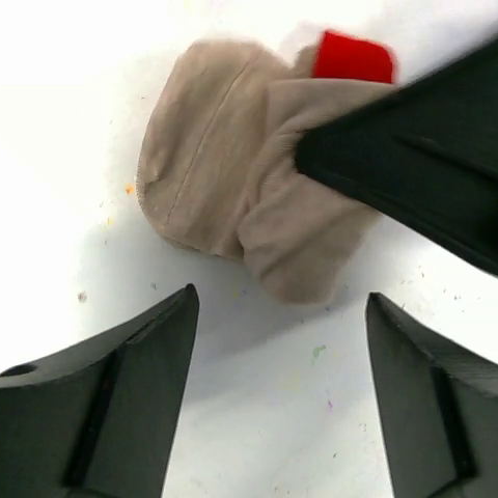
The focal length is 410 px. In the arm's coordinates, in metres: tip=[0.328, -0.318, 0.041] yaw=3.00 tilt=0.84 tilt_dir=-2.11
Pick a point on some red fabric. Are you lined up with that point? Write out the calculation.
Red fabric: pixel (344, 57)
Spot straight below the gripper: (282, 299)
Error right in the picture ≈ 0.016 m
Error up in the picture ≈ 0.083 m
Picture right, in the arm's axes = (cos(yaw), sin(yaw)) = (cos(3.00), sin(3.00)) = (-0.990, 0.141)
Picture up, in the arm's axes = (-sin(yaw), cos(yaw)) = (-0.141, -0.990)
Move = error right × picture right + error up × picture up = 0.016 × (-0.990, 0.141) + 0.083 × (-0.141, -0.990) = (-0.028, -0.080) m
New position = tip + move = (0.328, -0.318) + (-0.028, -0.080) = (0.300, -0.398) m
Distance to move = √((-0.028)² + (-0.080)²) = 0.085 m
Lined up (within 0.02 m)? 0.085 ≥ 0.02, so no
